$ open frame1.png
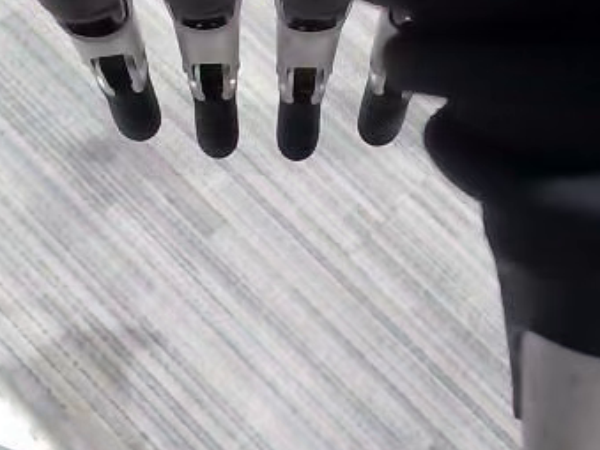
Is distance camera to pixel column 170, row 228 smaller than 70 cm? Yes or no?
Yes.
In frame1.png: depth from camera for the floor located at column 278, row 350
51.5 cm.
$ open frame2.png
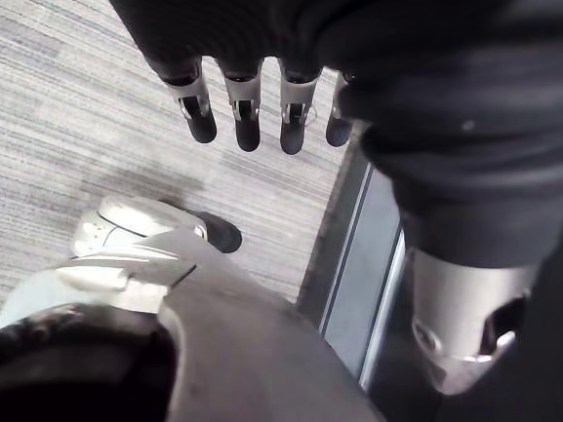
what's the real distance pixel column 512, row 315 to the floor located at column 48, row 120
61.2 cm.
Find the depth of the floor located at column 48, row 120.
47.6 cm.
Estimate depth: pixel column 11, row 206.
45.9 cm.
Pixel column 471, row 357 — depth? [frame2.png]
7.8 cm.
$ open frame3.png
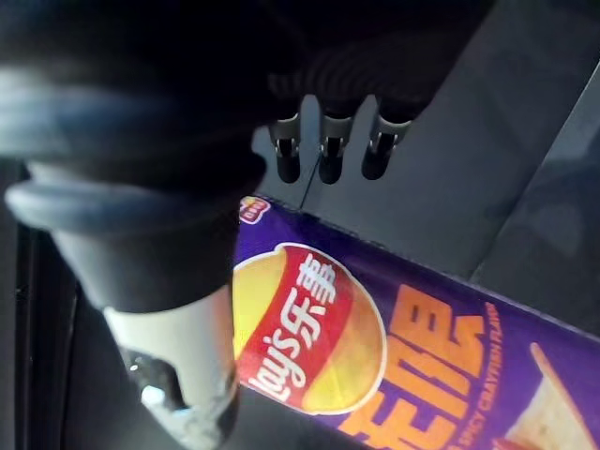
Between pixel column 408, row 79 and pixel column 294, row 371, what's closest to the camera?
Pixel column 408, row 79.
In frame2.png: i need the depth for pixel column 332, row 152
64.1 cm.
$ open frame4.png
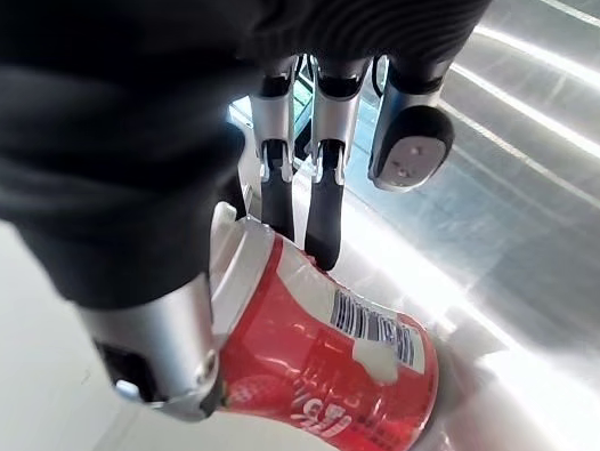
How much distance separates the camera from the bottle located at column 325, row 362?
10.9 cm.
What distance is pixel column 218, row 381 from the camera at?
8.6 cm.
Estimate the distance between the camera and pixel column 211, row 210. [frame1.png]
56.1 cm.
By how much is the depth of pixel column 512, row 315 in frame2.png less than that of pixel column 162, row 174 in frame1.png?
49.2 cm.
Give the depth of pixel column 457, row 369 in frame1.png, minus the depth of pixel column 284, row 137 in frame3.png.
41.4 cm.
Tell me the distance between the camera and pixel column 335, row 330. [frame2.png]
49.9 cm.
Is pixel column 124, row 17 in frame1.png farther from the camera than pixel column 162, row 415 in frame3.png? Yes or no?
Yes.
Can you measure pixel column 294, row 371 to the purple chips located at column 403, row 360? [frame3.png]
3.4 cm.
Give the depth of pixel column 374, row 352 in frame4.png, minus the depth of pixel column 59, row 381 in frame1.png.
-33.5 cm.
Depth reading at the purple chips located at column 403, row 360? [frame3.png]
8.7 cm.
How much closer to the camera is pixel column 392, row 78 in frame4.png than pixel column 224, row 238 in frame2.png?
43.9 cm.
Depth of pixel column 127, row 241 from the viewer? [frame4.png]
5.9 cm.
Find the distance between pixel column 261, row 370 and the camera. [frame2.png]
8.7 cm.
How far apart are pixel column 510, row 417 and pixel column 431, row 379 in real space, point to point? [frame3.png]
2.6 cm.
